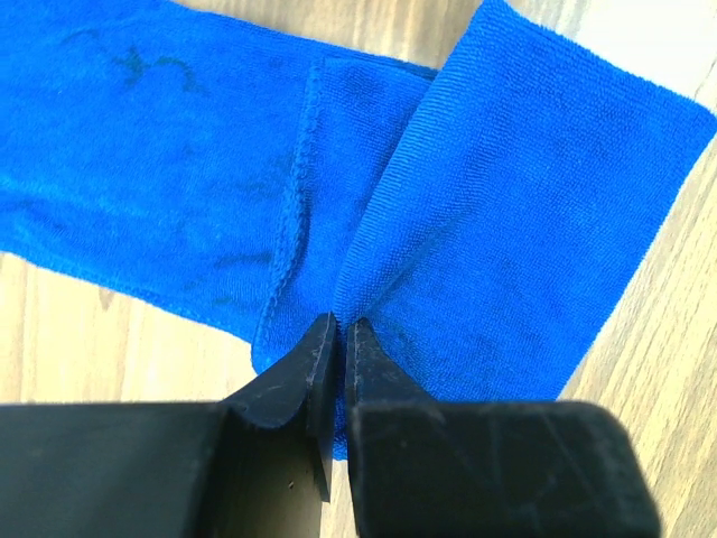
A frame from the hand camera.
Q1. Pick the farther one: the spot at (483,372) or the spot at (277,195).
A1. spot at (277,195)

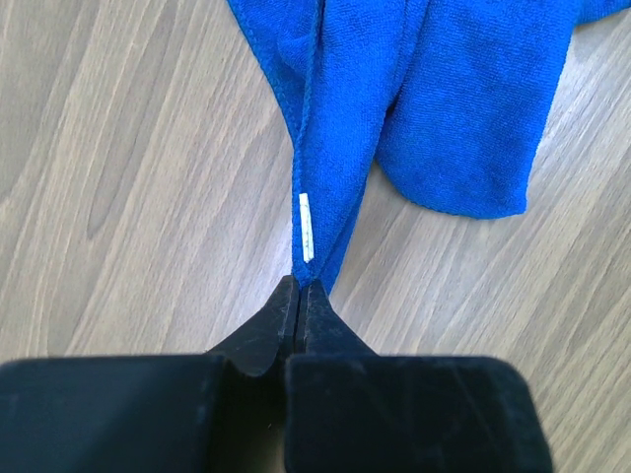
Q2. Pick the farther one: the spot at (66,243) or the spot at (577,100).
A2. spot at (66,243)

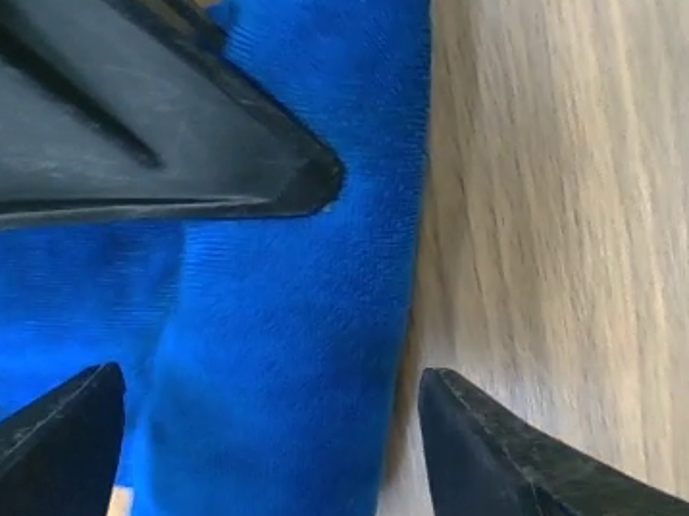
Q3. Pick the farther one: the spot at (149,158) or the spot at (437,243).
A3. spot at (437,243)

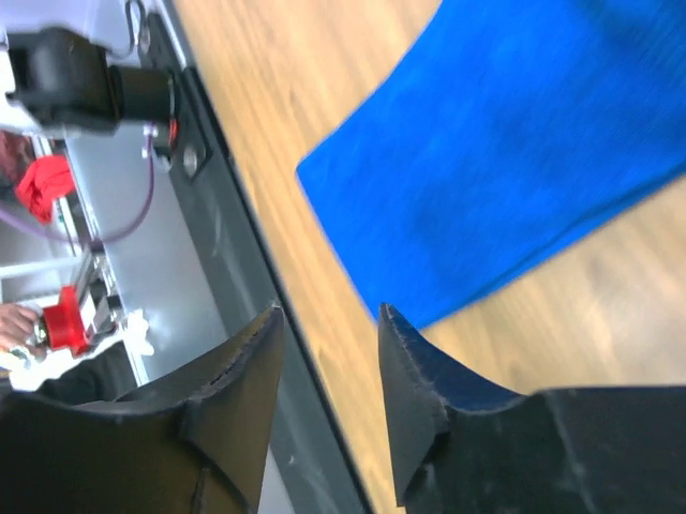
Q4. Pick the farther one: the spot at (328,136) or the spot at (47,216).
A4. spot at (47,216)

